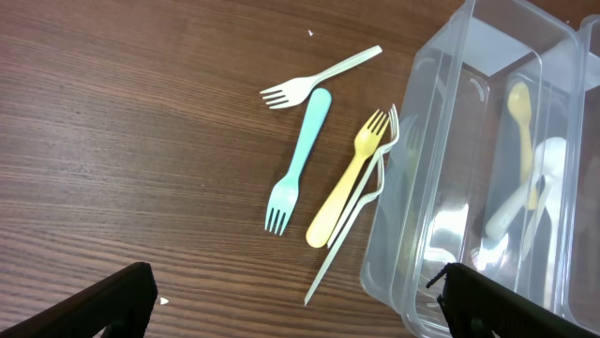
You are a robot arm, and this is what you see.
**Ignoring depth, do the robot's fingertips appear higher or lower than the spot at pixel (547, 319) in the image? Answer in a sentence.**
In the image, the robot's fingertips appear higher than the spot at pixel (547, 319).

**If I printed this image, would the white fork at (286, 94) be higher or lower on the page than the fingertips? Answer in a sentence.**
The white fork at (286, 94) is higher in the image.

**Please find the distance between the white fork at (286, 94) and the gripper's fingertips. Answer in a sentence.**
The gap is 24.6 cm.

